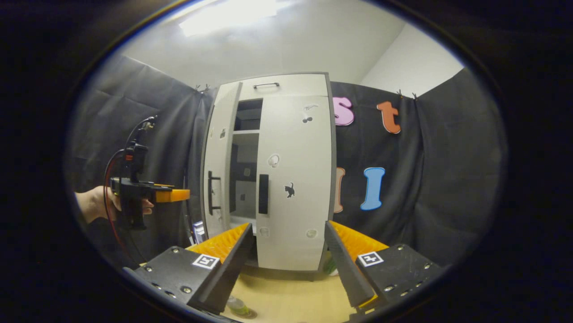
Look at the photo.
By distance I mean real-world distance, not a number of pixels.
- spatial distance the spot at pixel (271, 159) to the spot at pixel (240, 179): 412 millimeters
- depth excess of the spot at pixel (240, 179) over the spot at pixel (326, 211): 365 millimeters
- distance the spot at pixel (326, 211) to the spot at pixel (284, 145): 292 millimeters
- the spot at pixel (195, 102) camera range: 880 millimeters
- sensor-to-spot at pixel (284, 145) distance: 477 millimeters
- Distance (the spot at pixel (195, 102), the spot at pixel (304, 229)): 1229 millimeters
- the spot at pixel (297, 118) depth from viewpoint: 480 millimeters
